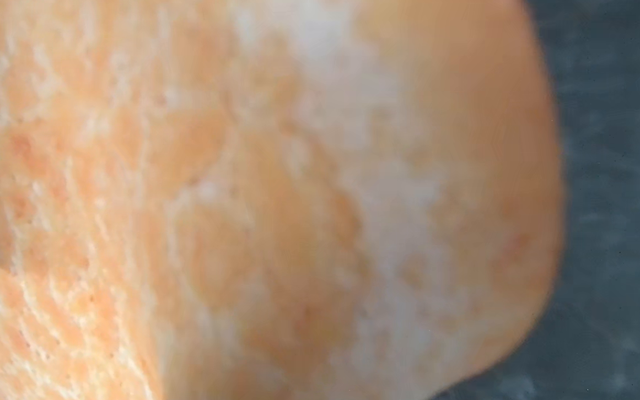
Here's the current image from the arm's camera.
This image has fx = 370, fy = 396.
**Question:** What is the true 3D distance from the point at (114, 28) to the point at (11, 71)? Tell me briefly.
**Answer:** Just about 3.2 centimeters.

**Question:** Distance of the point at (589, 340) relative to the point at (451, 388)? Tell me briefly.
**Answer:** Around 2.5 centimeters.

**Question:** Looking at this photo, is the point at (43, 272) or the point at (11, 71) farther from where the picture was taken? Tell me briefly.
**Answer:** Probably the point at (43, 272).

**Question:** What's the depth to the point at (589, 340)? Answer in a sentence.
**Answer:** I'd estimate 7.4 centimeters.

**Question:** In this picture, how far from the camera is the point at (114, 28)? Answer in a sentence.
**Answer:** It's roughly 5.5 centimeters from the lens.

